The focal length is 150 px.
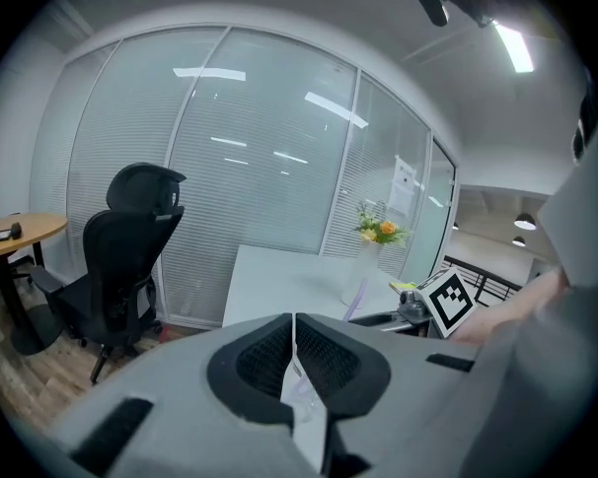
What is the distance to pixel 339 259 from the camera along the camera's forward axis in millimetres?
1064

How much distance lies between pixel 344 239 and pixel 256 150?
0.868m

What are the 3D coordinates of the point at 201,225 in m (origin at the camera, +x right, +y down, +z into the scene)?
(-0.589, -0.086, 0.802)

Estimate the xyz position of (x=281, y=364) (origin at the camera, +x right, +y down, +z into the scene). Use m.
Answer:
(-0.011, 0.081, 0.079)

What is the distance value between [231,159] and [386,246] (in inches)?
55.82

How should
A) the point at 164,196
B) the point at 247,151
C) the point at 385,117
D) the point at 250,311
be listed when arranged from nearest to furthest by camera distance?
the point at 250,311
the point at 164,196
the point at 247,151
the point at 385,117

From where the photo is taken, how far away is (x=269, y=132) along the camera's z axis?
79.0cm

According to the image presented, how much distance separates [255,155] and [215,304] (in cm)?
104.8

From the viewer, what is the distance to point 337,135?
914mm

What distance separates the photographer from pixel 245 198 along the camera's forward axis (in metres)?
0.847

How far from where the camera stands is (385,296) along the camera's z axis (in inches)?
23.99

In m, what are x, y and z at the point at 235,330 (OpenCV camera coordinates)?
(-0.037, 0.054, 0.075)

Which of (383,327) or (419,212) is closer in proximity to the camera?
(383,327)

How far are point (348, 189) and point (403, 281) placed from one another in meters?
1.319

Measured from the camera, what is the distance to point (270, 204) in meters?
0.900

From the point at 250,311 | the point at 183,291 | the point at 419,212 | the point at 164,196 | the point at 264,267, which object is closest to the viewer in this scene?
the point at 250,311

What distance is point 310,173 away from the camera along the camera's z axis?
92.6 cm

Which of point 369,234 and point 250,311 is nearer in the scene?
point 250,311

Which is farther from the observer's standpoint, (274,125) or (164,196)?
(274,125)

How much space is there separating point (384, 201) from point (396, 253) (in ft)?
1.862

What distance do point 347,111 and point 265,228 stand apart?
3.451 ft

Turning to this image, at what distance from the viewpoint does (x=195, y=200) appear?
758mm

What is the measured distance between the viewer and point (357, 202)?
3.513 feet
